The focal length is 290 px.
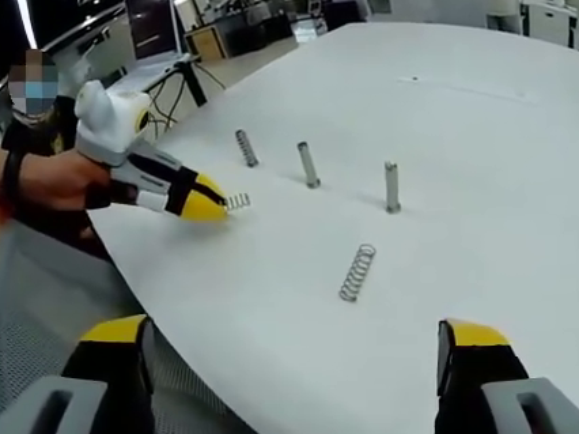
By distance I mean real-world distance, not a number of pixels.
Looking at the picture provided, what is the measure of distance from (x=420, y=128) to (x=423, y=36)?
604 millimetres

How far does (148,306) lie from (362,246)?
0.24 m

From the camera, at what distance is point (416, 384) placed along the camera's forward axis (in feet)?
0.55

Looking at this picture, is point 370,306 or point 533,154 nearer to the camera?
point 370,306

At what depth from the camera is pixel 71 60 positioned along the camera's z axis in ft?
12.55

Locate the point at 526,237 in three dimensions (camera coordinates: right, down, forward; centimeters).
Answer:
(23.1, 2.4, 21.0)

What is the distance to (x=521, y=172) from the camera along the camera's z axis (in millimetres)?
262

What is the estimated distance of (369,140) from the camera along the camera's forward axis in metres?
0.38

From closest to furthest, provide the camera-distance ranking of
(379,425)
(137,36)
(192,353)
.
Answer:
(379,425), (192,353), (137,36)

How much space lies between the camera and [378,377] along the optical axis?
183 millimetres

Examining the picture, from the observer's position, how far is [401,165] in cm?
33.1

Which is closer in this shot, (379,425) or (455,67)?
(379,425)

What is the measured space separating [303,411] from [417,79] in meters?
0.57

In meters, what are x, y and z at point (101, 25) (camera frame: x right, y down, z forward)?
(-3.840, -3.792, 3.896)

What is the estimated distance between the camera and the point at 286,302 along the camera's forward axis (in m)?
0.25

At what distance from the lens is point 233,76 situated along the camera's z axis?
11.600 feet

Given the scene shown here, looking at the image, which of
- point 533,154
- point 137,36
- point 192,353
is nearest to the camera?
point 192,353

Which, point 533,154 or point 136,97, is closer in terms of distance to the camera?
point 136,97

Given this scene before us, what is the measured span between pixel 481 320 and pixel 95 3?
22.333 ft

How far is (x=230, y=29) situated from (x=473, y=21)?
4.55 m

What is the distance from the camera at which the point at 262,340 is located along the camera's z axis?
230mm

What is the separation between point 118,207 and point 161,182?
255 millimetres

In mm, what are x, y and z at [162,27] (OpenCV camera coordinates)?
(-297, -432, 512)
